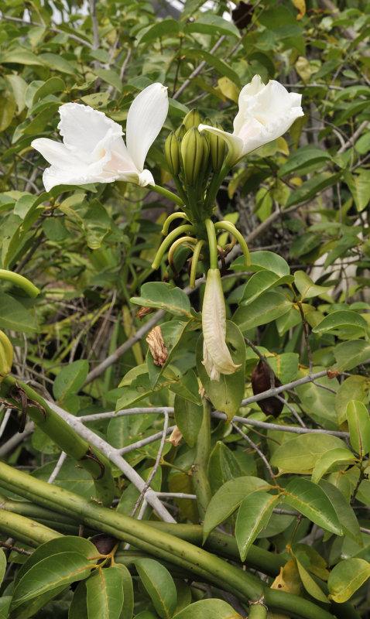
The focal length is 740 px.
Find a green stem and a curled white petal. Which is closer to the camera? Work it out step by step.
Green stem: at (203, 463), depth ≈ 44.9 cm
Curled white petal: at (215, 329), depth ≈ 35.7 cm
Comparison: 35.7 < 44.9
Closer to the camera: curled white petal
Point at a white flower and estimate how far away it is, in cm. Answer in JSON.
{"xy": [104, 143], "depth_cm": 35.1}
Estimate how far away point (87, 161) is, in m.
0.363
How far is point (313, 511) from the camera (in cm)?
38.8
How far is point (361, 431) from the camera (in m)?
0.423
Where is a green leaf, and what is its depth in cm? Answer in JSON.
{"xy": [227, 383], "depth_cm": 38.7}
